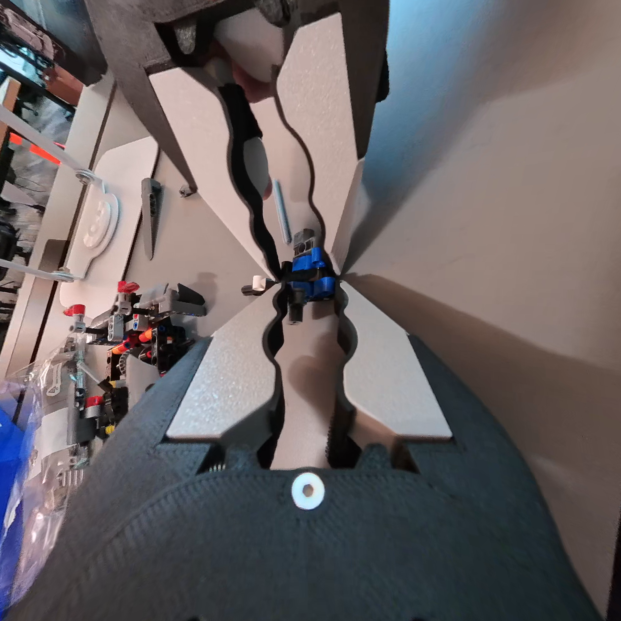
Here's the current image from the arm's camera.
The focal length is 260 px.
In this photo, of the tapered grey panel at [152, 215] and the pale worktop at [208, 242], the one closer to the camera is the pale worktop.
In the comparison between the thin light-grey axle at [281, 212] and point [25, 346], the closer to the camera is the thin light-grey axle at [281, 212].
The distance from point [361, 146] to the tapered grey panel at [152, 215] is 10.0 inches.
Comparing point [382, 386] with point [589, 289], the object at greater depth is point [589, 289].
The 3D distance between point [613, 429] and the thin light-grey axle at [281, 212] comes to 7.6 inches.
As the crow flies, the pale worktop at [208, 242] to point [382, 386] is 8.1 inches.
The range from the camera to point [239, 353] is 3.4 inches.
